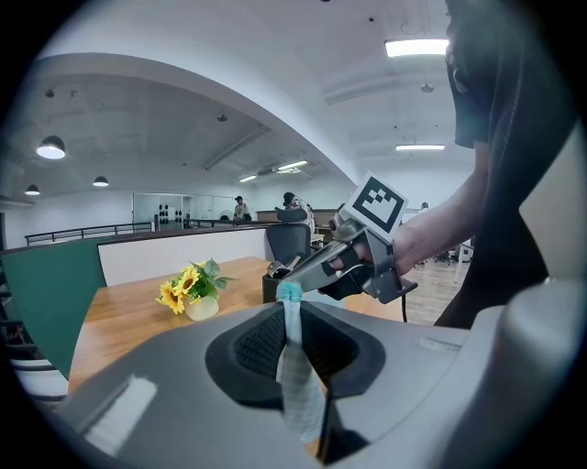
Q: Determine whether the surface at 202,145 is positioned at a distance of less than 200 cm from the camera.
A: no
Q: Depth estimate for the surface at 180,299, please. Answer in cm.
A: 29 cm
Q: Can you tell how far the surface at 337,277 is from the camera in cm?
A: 15 cm
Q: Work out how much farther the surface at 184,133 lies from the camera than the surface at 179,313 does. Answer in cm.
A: 223 cm
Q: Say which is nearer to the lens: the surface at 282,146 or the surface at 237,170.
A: the surface at 282,146
